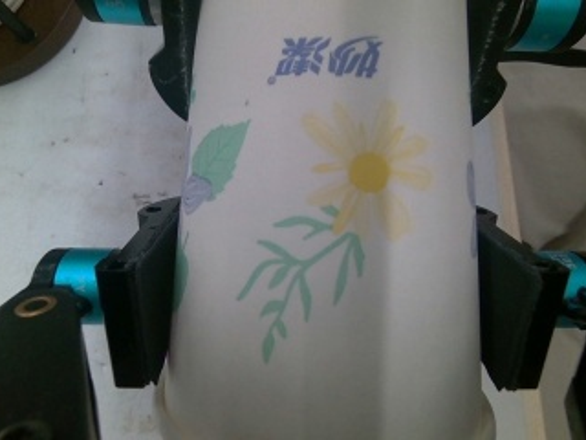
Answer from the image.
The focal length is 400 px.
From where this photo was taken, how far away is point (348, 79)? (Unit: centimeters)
Approximately 5.7 cm.
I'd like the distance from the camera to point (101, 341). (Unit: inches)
6.6 in.
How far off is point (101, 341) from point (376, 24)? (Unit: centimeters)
About 16.6 cm, straight-line.
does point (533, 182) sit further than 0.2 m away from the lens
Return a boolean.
True
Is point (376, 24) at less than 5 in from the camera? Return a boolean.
True
